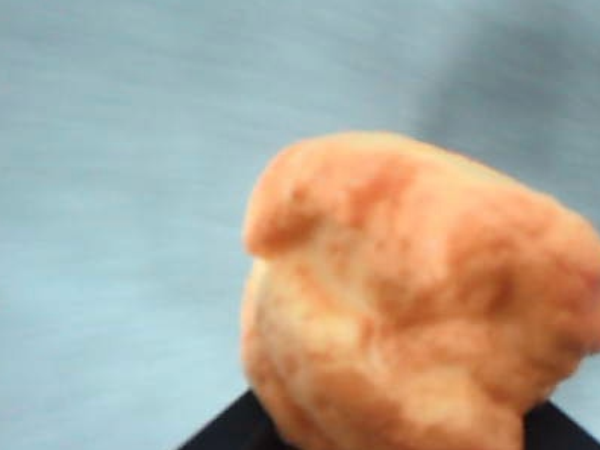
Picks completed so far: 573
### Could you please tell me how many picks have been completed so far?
573 picks

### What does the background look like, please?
A plain, blurry pale blue-grey surface

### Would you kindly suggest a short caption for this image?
Golden bread-like item at the gripper

### Give me the range from the camera to the spot at <335, 294>. Reply in plain English.
The camera depth at the spot at <335, 294> is 8.2 centimetres.

### how much deeper in the frame is the spot at <138, 78> than the golden-orange bread at pixel <420, 323>
Reply in plain English.
The spot at <138, 78> is farther from the camera than the golden-orange bread at pixel <420, 323> by 11.0 centimetres.

### camera to the spot at <62, 28> distance pls
Reply in plain English.
In camera coordinates, the spot at <62, 28> has a depth of 19.2 centimetres.

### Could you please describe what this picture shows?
A lumpy, golden-orange object that looks like a piece of bread or pastry is seen up close between dark gripper fingers, against a blurry pale blue-grey background.

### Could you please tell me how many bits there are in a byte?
Eight bits

